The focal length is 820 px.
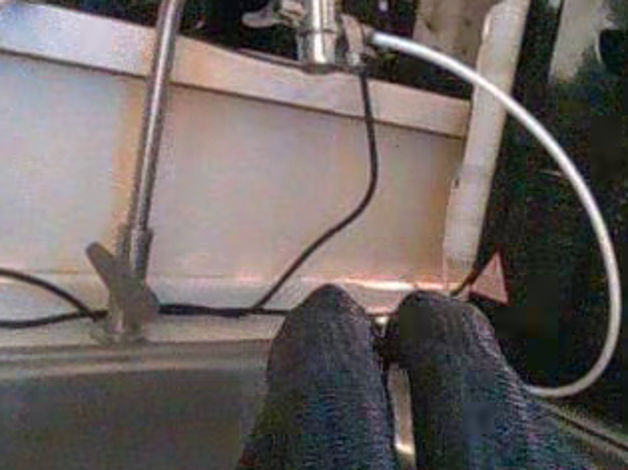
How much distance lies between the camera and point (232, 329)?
2.197 ft

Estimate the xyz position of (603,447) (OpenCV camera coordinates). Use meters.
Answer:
(0.212, 0.156, 0.579)

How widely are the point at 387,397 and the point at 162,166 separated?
590 mm

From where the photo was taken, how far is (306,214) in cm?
74.9

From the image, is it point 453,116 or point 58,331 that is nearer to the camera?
point 58,331

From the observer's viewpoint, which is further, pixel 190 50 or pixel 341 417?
pixel 190 50

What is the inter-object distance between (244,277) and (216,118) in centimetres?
14.7

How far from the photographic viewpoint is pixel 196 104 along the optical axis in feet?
2.137

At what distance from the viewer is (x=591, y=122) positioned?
0.639 meters

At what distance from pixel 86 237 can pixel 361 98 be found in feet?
0.885

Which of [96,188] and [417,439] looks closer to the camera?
[417,439]

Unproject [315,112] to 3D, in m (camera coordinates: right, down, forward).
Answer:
(0.002, -0.110, 0.728)

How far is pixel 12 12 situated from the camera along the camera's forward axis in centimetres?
53.6

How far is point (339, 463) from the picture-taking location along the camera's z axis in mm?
63

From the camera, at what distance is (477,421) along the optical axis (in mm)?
69

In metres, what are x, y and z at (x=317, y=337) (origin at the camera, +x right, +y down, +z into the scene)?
(0.000, 0.011, 0.083)

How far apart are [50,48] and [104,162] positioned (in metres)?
0.095

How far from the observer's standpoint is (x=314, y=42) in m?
0.436

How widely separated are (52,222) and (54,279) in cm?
4.4

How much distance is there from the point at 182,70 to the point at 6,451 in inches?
11.86

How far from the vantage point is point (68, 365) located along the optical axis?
0.545 m

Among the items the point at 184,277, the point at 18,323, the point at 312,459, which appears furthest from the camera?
the point at 184,277

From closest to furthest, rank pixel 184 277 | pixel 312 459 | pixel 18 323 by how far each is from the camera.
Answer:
pixel 312 459 → pixel 18 323 → pixel 184 277
